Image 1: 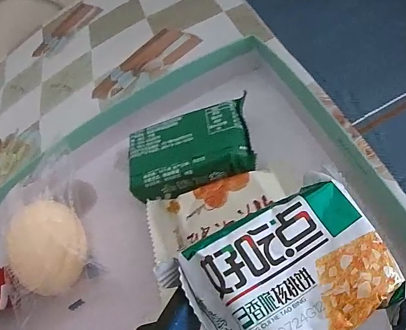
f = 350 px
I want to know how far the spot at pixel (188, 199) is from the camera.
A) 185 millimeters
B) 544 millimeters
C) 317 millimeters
A)
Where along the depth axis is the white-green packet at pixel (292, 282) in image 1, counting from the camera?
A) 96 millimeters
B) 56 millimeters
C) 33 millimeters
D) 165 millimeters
A)
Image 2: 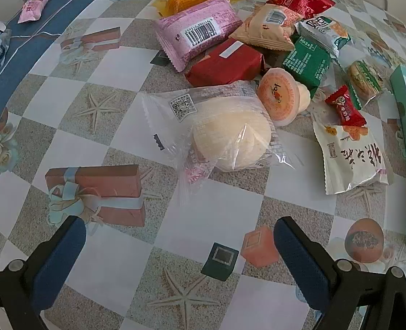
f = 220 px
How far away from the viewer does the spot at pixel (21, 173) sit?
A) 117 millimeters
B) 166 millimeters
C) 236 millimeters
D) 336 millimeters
B)
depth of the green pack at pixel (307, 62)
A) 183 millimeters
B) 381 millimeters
A)
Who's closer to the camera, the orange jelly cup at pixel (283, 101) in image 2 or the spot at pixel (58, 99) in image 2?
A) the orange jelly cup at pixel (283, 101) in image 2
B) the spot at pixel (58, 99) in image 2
A)
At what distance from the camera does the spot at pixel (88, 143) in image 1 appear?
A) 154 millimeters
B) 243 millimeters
B)
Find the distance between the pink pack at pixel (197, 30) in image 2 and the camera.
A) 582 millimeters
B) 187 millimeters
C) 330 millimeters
B)
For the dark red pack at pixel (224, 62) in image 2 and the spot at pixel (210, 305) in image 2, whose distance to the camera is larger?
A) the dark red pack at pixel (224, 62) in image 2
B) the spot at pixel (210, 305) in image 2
A)
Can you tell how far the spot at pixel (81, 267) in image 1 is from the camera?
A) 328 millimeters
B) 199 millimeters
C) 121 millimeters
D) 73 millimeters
B)
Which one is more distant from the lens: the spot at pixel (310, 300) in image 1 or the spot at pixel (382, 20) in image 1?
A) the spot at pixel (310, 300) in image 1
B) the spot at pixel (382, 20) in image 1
B)
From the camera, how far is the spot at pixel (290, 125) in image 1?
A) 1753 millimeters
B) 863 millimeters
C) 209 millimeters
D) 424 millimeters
C)
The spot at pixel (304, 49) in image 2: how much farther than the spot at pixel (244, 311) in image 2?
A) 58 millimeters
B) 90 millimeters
A)
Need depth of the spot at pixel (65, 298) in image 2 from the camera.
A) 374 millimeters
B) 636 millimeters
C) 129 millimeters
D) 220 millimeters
C)
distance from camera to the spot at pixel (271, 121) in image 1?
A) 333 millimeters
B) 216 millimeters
B)
